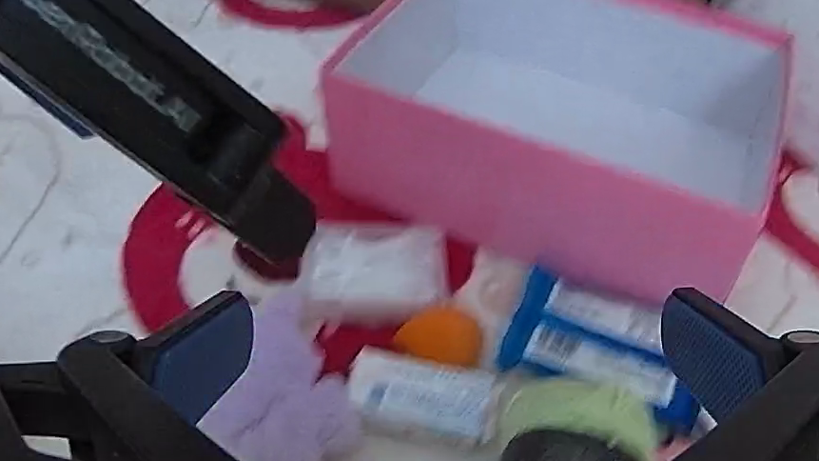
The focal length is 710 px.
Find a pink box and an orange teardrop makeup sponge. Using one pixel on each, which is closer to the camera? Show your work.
Pink box: at (592, 127), depth ≈ 57.7 cm
Orange teardrop makeup sponge: at (443, 333), depth ≈ 40.3 cm
Depths: 40.3 < 57.7
Closer: orange teardrop makeup sponge
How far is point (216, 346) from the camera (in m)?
0.113
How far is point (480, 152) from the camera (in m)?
0.420
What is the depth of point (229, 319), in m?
0.119
